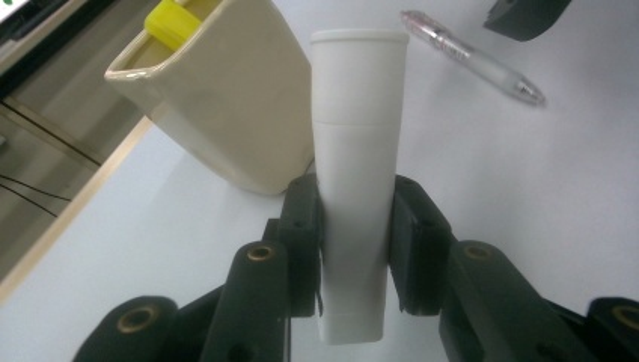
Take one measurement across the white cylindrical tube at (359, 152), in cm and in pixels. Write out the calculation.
Physical size ~ 9.0 cm
Endpoints: (359, 30), (359, 343)
Size in pixels = 343 - 30 = 313 px
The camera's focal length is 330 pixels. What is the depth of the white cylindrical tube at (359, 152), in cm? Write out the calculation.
Distance from the camera = focal length * physical size / size in pixels = 330 * 9.0 / 313 = 9.5 cm
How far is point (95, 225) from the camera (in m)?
0.305
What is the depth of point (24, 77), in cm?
83.5
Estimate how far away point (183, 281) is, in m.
0.212
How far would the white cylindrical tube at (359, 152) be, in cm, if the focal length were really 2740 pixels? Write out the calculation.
Distance from the camera = focal length * physical size / size in pixels = 2740 * 9.0 / 313 = 78.8 cm
